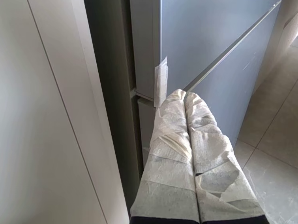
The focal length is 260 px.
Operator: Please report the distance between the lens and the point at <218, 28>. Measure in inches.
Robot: Its depth is about 17.0 inches.
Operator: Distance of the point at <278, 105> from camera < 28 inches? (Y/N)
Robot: N.
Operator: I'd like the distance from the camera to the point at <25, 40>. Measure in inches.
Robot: Roughly 9.8 inches.
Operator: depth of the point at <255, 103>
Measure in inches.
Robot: Looks like 58.6 inches.
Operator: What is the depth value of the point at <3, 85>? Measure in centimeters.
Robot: About 25.0 centimeters.
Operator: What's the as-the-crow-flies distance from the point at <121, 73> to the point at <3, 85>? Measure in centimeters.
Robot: Best guess: 14.6 centimeters.
